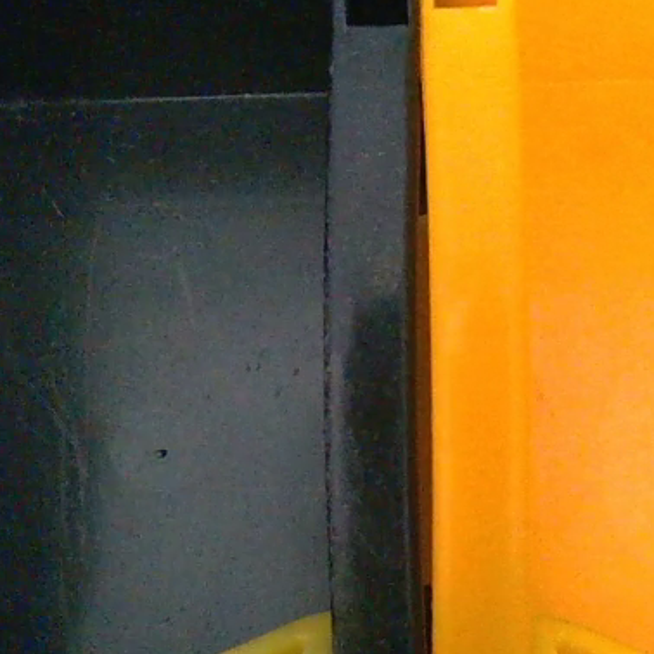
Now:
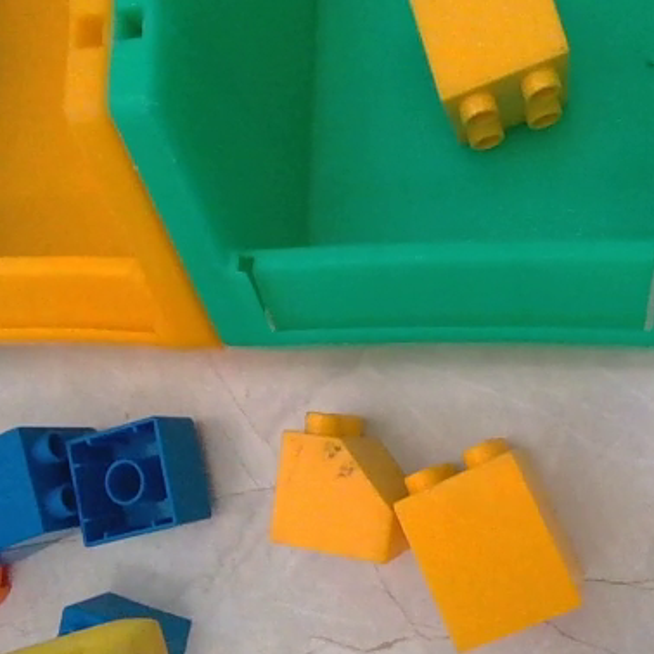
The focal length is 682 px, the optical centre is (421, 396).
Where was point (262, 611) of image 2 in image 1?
out of view
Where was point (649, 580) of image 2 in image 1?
out of view
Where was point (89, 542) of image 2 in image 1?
out of view
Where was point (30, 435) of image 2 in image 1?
out of view
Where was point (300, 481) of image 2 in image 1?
out of view
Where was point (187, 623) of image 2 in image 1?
out of view
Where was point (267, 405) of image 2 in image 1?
out of view
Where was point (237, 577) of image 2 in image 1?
out of view
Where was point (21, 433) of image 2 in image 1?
out of view
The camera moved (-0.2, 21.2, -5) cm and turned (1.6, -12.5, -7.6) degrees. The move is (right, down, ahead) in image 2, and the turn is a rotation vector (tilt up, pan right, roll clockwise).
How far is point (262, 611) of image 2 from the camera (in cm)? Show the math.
Same point in image 1: out of view, so can't triangulate
Depth ≈ 20.4 cm
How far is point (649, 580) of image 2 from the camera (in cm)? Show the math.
Same point in image 1: out of view, so can't triangulate
Depth ≈ 17.8 cm
